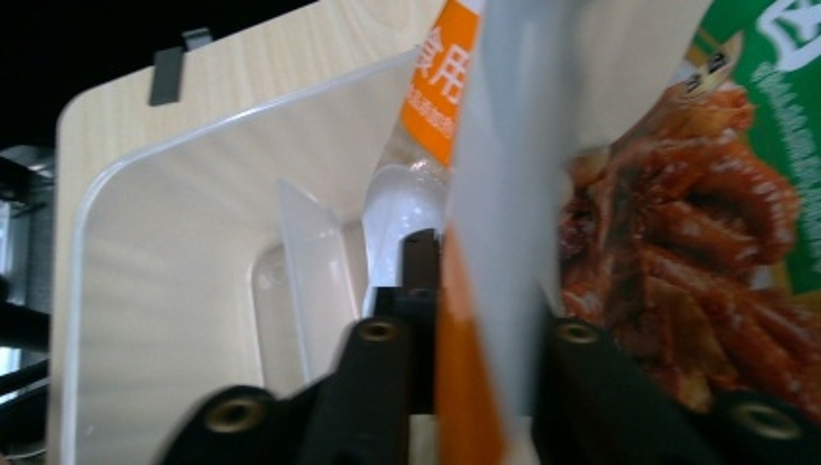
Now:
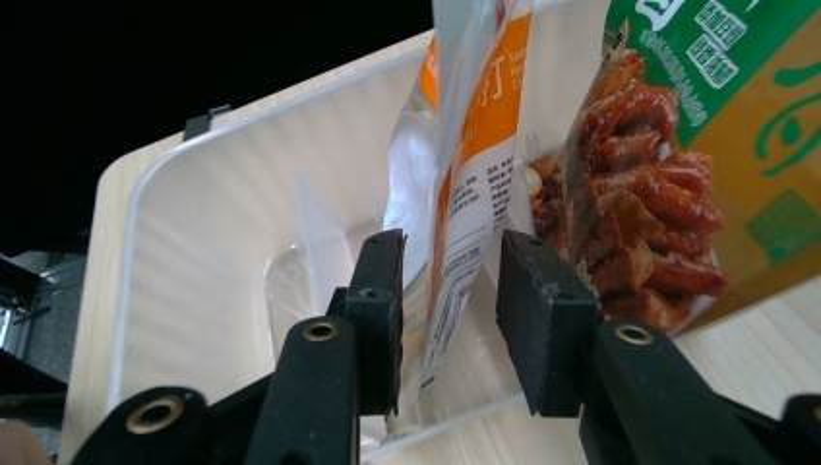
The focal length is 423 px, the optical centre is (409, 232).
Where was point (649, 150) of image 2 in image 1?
[736, 261]
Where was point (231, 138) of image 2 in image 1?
[198, 145]
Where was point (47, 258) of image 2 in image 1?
[37, 151]
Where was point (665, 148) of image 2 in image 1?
[762, 273]
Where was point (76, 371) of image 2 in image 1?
[54, 352]
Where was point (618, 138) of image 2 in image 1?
[691, 208]
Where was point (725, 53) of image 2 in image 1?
out of view
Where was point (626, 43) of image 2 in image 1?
[731, 72]
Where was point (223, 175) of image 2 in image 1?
[191, 181]
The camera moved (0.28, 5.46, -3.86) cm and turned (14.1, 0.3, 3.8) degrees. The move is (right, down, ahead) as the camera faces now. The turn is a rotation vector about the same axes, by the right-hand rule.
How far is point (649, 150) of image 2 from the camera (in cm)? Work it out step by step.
In image 1: (736, 261)
Lens distortion: small
Without the rotation = (736, 261) rotated by (-14.1, -0.3, -3.8) degrees = (751, 346)
Shift in y = 346 - 150 = 196 px
Pixels from centre = 346 - 232 = 114 px
Depth = (focal length * move down - pixels from centre * move ahead) / shift = (423 * 5.46 - 114 * (-3.86)) / 196 = (2309.58 - (-440.04)) / 196 = 2749.62 / 196 = 14.0 cm
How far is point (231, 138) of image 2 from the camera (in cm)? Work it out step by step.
In image 1: (198, 145)
Lens distortion: small
Without the rotation = (198, 145) rotated by (-14.1, -0.3, -3.8) degrees = (197, 264)
Shift in y = 264 - 138 = 126 px
Pixels from centre = 264 - 232 = 32 px
Depth = (focal length * move down - pixels from centre * move ahead) / shift = (423 * 5.46 - 32 * (-3.86)) / 126 = (2309.58 - (-123.52)) / 126 = 2433.1 / 126 = 19.3 cm
